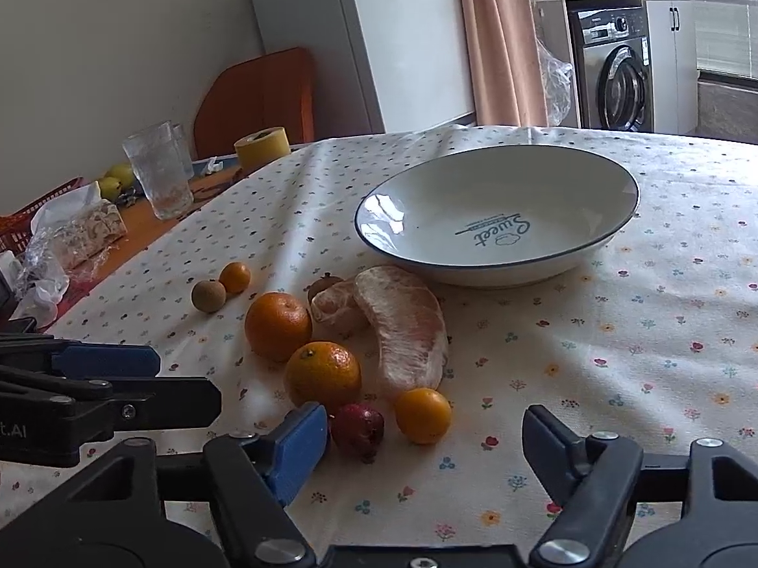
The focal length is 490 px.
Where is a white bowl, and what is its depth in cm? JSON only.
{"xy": [500, 214], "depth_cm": 38.5}
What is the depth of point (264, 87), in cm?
124.5
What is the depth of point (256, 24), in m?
1.31
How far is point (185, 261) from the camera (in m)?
0.45
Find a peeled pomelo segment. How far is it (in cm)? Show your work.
Location: (403, 310)
Edges: (377, 335), (443, 317)
Span in the image = √((443 − 377)² + (335 − 317)²) = 68 px
True span ≈ 3.7 cm
Depth = focal length × true span / span in the image = 490 × 3.7 / 68 = 26.7 cm
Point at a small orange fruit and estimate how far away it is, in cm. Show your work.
Location: (277, 325)
Edges: (250, 348), (302, 302)
Span in the image = √((302 − 250)² + (348 − 302)²) = 69 px
True span ≈ 4.2 cm
Depth = focal length × true span / span in the image = 490 × 4.2 / 69 = 29.8 cm
